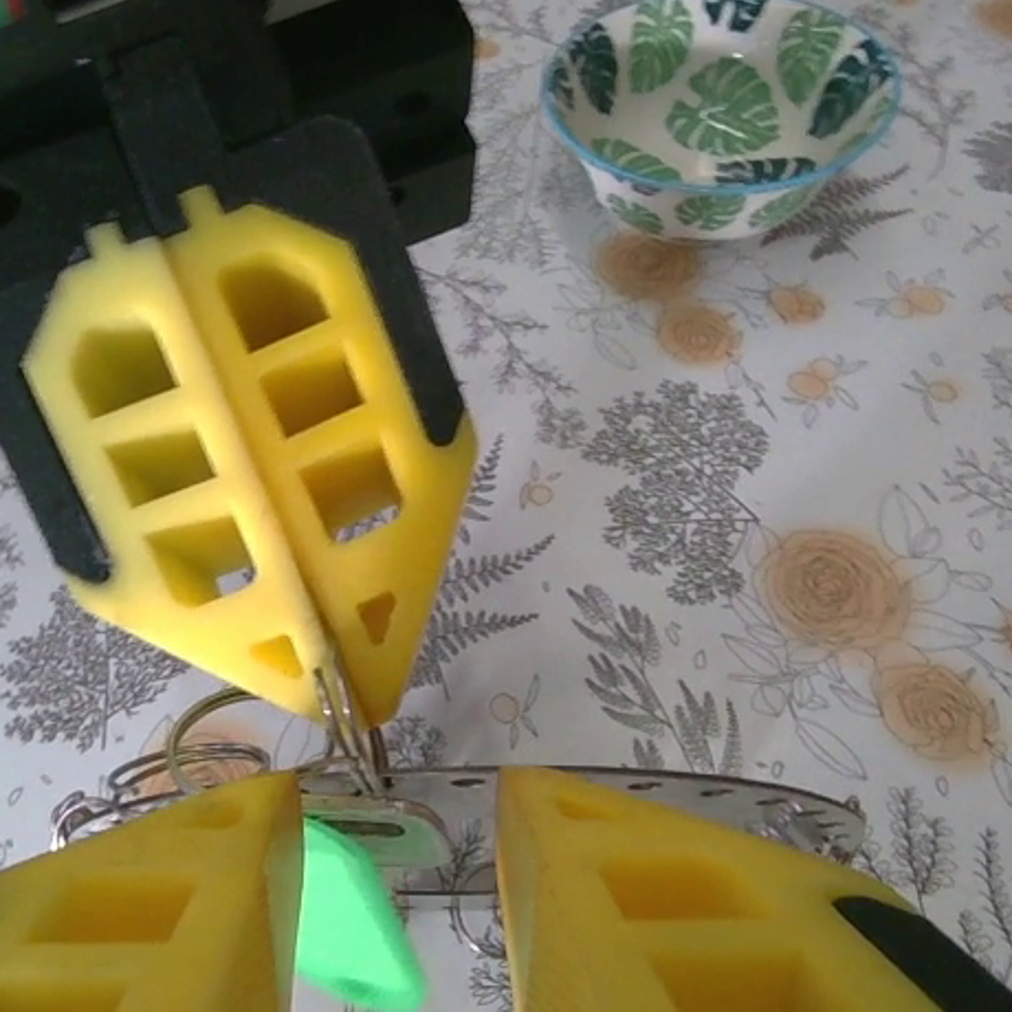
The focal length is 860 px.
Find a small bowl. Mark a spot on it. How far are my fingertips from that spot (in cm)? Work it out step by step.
Where the fingertips would meet: pixel (400, 810), depth ≈ 9.3 cm
Small bowl: pixel (707, 108), depth ≈ 35.6 cm
Forward = object depth - fingertip depth = 35.6 - 9.3 = 26.3 cm
Right of the fingertips ≈ 13.2 cm
Down from the fingertips ≈ -19.2 cm
Straight-line distance = sqrt(forward^2 + right^2 + down^2) = sqrt(26.3^2 + 13.2^2 + (-19.2)^2) = 35.1 cm
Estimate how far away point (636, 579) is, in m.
0.263
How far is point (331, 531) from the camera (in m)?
0.112
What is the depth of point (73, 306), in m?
0.097
